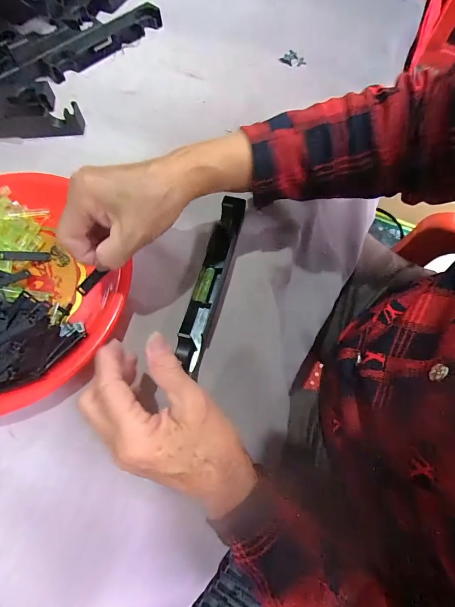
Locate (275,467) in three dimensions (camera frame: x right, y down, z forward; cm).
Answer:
(4.7, 15.9, 30.5)

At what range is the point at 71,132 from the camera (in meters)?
0.414

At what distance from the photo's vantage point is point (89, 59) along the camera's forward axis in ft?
1.523

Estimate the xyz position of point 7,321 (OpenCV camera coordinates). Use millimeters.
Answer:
(-198, 16, 285)

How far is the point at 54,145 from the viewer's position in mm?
417

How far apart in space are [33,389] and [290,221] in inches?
12.21

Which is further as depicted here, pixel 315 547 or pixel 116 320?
pixel 116 320

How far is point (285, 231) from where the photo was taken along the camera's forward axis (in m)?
0.361

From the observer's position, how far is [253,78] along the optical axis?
18.09 inches

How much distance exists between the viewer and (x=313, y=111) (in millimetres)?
263

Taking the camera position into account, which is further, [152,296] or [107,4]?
[107,4]

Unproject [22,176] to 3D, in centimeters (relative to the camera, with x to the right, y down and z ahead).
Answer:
(-23.2, -14.4, 35.9)

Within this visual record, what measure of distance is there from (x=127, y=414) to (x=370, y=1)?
0.731 metres

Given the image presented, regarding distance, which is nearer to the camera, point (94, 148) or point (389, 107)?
point (389, 107)

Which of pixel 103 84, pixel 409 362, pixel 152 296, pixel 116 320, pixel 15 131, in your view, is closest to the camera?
pixel 409 362

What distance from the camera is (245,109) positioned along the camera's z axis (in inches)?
17.51

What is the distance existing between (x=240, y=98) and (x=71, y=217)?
33.2 centimetres

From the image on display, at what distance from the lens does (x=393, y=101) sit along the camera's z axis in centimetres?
25.0

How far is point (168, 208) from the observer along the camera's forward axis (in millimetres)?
249

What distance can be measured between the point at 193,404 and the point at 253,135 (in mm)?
214

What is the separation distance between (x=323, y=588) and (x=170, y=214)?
0.909ft

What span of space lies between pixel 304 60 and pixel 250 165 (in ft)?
1.119

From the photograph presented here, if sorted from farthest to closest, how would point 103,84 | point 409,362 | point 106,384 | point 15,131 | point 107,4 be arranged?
point 107,4
point 103,84
point 15,131
point 409,362
point 106,384
